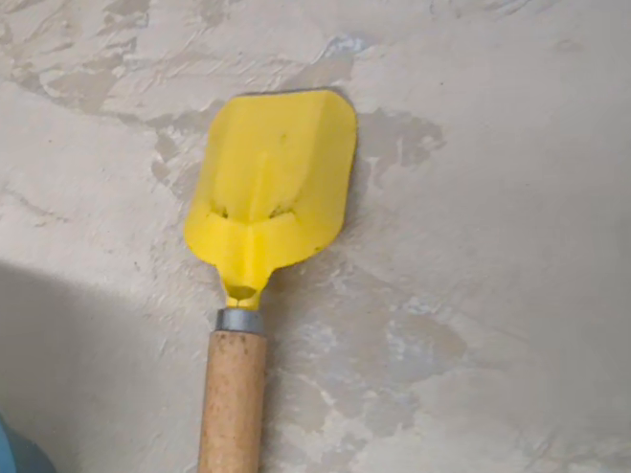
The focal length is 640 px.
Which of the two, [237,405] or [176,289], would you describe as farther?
[176,289]

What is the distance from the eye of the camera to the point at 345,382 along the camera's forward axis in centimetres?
25.9

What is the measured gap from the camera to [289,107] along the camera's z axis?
29.6 cm

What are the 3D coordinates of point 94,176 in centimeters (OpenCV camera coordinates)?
(-11.1, -2.9, 31.2)

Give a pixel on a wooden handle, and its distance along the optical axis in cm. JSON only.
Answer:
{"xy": [232, 443], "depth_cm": 22.9}

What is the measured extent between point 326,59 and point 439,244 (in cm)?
9.9

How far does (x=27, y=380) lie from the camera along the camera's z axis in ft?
0.898

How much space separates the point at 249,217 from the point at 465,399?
3.87 inches

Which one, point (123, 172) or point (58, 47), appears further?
point (58, 47)

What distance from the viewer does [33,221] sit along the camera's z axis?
0.307 m

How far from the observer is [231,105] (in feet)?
0.999

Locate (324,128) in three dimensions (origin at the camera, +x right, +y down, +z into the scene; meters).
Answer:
(0.000, -0.042, 0.286)

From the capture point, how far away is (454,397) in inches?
9.95

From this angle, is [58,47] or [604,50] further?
[58,47]

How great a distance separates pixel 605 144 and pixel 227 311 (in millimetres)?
150

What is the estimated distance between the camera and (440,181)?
0.286 m

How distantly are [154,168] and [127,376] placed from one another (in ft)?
0.316

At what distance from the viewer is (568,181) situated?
10.97 inches
